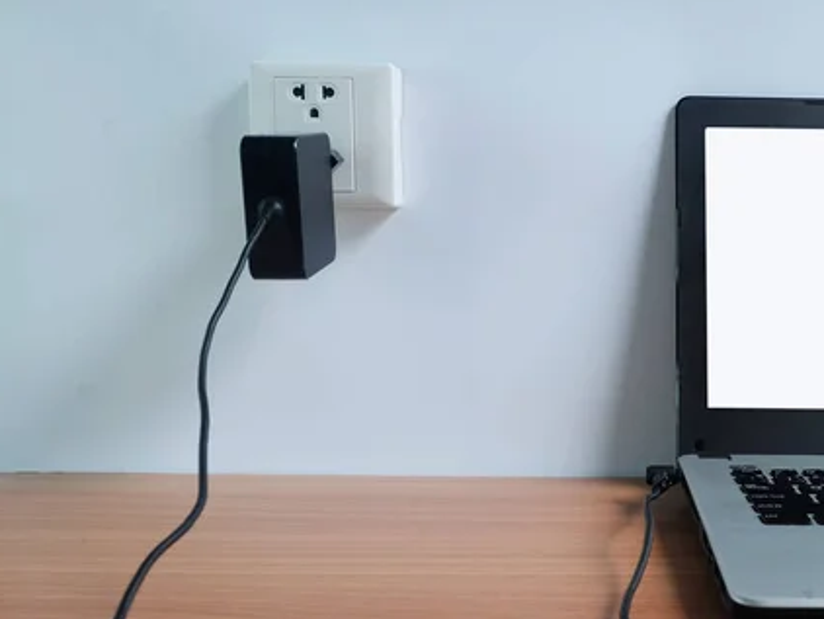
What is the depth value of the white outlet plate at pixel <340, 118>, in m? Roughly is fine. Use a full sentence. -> Relative to the camera, the white outlet plate at pixel <340, 118> sits at a depth of 0.67 m.
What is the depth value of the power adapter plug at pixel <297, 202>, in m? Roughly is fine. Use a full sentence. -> Relative to the camera, the power adapter plug at pixel <297, 202> sits at a depth of 0.61 m.
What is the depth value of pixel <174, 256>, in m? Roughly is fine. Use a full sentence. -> Relative to the camera, pixel <174, 256> sits at a depth of 0.69 m.
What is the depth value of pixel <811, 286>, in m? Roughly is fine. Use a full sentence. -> Relative to the camera, pixel <811, 286> sits at a depth of 0.67 m.
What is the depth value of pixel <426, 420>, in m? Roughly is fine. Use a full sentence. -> Relative to the camera, pixel <426, 420> sits at a depth of 0.70 m.
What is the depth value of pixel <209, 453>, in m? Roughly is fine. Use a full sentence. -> Relative to the camera, pixel <209, 453> sits at a depth of 0.70 m.
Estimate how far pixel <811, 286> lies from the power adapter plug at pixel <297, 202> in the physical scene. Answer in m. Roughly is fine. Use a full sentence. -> The direct distance between the power adapter plug at pixel <297, 202> and pixel <811, 286> works out to 0.30 m.
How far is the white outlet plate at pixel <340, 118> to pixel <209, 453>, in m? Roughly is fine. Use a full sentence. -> The white outlet plate at pixel <340, 118> and pixel <209, 453> sit about 0.22 m from each other.
